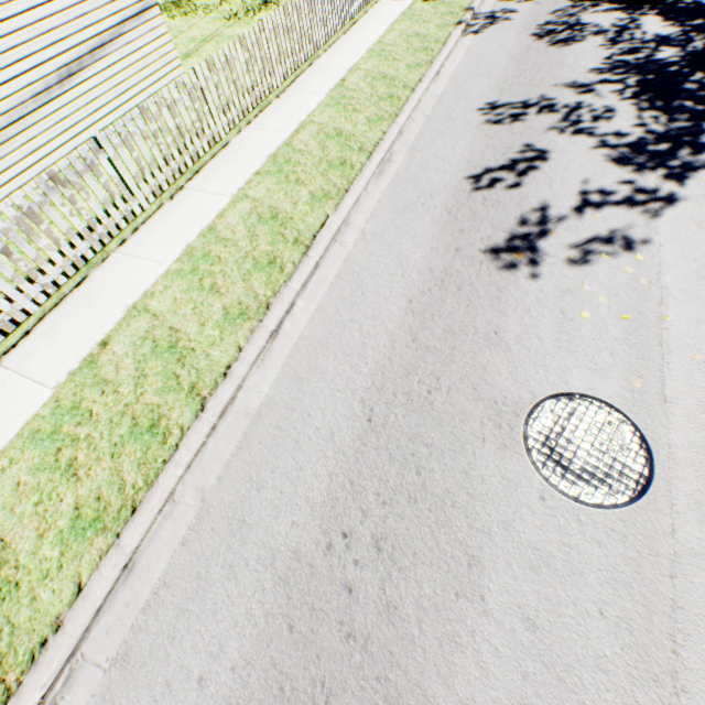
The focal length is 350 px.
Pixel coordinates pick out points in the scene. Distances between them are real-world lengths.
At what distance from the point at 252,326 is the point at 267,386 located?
86 cm

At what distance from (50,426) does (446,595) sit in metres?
4.53

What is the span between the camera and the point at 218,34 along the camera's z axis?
11609mm

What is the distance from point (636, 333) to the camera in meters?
4.06

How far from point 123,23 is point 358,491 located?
36.1ft

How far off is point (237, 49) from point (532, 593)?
32.9 feet

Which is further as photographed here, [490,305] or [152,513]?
[490,305]

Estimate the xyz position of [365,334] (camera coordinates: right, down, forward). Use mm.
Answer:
(160, -229, 4441)

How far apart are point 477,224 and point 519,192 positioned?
3.45 ft

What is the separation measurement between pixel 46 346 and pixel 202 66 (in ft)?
18.8

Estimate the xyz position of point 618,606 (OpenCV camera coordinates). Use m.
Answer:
(2.09, 1.99, 2.76)

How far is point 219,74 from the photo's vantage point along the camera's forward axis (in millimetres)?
7008

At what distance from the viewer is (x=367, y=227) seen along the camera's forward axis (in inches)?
220

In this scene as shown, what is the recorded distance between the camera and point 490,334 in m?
4.25

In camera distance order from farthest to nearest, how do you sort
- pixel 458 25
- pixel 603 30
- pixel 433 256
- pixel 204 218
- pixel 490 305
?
pixel 458 25, pixel 603 30, pixel 204 218, pixel 433 256, pixel 490 305

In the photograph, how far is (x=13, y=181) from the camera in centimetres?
682

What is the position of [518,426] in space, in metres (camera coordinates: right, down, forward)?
(1.70, 0.76, 3.61)

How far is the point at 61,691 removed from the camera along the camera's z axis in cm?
283

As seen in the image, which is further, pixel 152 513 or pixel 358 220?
pixel 358 220

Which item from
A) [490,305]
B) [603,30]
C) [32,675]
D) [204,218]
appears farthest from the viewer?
[603,30]

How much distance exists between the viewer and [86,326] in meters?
4.84

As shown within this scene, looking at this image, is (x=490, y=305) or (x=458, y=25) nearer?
(x=490, y=305)

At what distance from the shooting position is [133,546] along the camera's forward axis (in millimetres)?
3301
